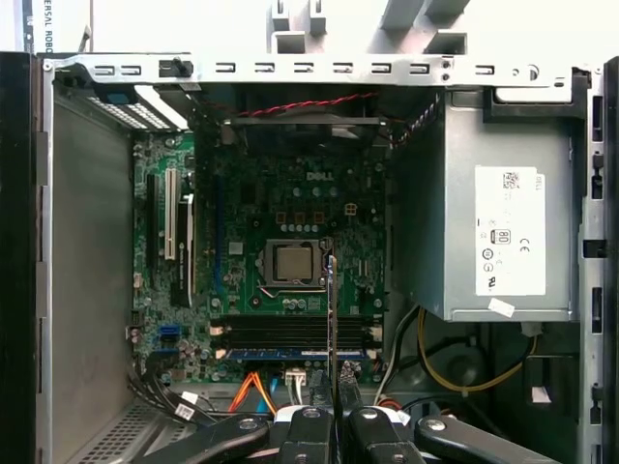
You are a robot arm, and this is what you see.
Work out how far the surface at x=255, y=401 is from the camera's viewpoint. About 0.339 meters.
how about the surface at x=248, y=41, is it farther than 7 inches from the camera Yes
